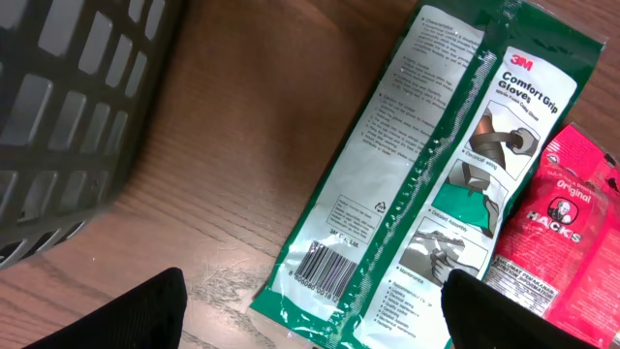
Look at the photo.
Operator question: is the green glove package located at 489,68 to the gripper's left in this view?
no
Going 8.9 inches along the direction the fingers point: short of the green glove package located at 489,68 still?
no
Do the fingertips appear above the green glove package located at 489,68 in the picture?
no
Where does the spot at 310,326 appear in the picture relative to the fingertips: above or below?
below
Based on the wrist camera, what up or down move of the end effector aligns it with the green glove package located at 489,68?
up: 1.7 inches
